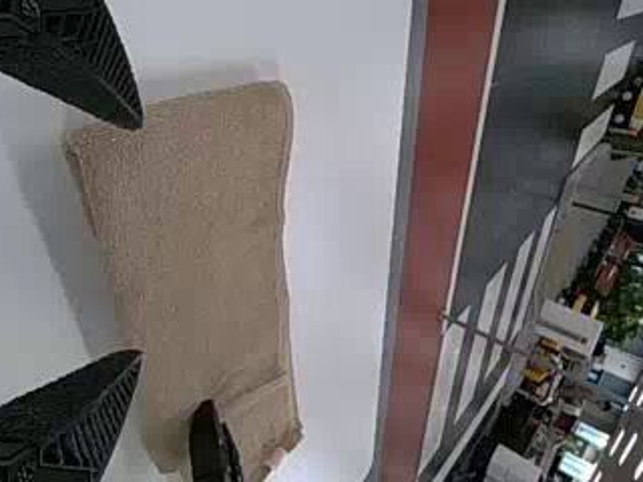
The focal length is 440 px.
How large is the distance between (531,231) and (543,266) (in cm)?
143.9

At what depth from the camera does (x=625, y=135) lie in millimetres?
7031

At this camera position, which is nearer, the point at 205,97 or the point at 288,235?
the point at 205,97

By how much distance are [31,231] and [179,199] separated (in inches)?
4.00

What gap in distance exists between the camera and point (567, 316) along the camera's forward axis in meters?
6.84

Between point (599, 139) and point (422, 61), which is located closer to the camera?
point (422, 61)

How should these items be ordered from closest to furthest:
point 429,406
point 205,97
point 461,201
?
point 205,97, point 461,201, point 429,406

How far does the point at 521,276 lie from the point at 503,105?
297.3cm

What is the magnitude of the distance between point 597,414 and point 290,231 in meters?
10.27

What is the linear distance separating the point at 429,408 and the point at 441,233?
212.9cm

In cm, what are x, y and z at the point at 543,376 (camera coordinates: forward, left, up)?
(750.7, -382.4, -233.8)

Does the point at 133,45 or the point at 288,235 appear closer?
the point at 133,45

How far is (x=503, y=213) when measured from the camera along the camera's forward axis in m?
4.00

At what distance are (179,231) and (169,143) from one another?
0.07 m

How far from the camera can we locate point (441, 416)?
471.0 cm

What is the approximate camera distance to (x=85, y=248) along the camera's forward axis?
292 millimetres

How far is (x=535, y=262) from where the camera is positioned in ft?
19.30

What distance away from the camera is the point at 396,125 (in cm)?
54.6

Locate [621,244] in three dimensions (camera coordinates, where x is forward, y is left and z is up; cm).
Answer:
(964.6, -665.5, -6.6)

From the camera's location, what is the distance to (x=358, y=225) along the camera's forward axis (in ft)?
1.82

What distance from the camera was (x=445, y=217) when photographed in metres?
2.97

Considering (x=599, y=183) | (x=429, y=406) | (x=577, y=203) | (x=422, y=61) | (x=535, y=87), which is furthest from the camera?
(x=599, y=183)

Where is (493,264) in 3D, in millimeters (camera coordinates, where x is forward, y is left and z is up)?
(4316, -1697, -228)
